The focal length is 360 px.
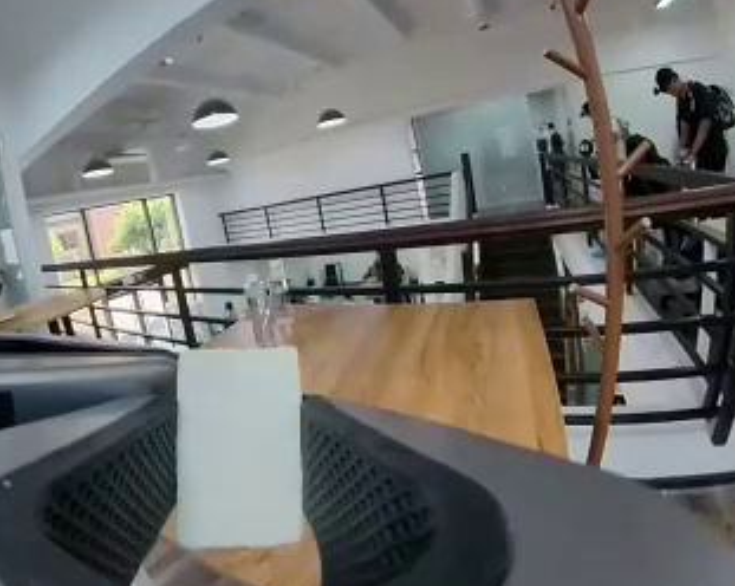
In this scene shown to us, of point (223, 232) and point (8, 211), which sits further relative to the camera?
point (223, 232)

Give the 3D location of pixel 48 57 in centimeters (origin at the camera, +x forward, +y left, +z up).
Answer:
(163.2, 235.2, 179.6)

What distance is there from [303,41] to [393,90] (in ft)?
5.968

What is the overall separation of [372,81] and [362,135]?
3.156ft

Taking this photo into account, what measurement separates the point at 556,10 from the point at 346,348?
6.576 meters

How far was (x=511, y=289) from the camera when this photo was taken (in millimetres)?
1266

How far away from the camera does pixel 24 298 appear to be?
95.47 inches

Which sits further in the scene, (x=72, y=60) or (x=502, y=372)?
(x=72, y=60)

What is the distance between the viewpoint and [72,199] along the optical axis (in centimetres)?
437.6

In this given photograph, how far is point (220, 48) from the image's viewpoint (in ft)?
12.169

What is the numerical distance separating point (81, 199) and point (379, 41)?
5745 mm

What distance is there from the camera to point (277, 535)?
107mm

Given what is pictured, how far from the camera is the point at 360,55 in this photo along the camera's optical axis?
17.873ft

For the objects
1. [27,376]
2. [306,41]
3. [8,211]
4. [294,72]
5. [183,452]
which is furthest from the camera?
[294,72]

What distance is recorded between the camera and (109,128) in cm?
462.6

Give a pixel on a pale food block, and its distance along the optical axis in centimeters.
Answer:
(242,438), 9.9 centimeters

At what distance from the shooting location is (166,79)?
373.4 cm

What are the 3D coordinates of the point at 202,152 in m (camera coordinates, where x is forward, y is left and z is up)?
(6.278, 3.230, 2.825)
